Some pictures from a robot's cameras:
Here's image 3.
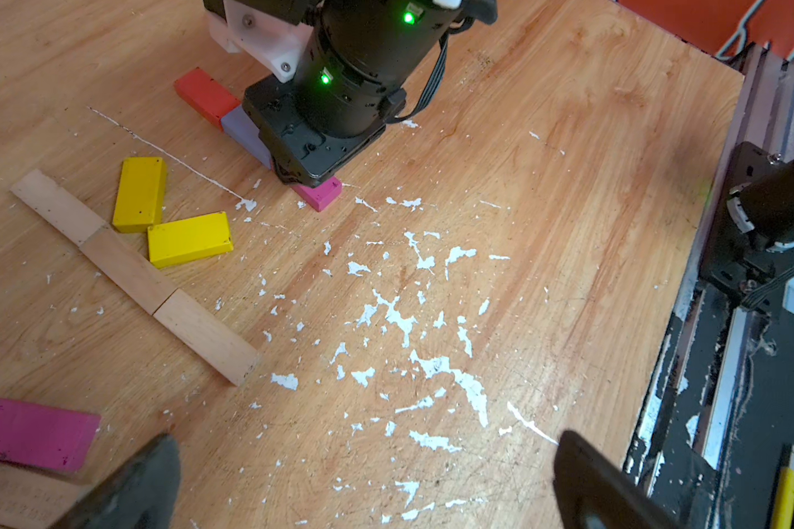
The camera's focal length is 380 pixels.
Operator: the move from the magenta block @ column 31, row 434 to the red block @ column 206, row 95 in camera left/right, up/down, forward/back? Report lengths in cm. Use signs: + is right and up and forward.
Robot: [5.1, 23.5, 12.6]
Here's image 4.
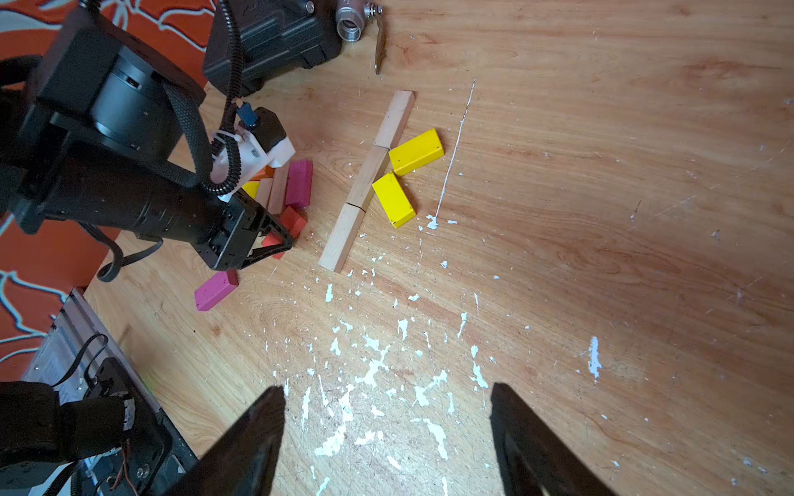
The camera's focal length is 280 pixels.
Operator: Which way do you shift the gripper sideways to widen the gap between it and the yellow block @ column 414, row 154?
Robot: left
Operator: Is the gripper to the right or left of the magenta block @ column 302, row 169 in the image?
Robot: right
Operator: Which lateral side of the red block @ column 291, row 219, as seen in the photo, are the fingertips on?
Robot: right
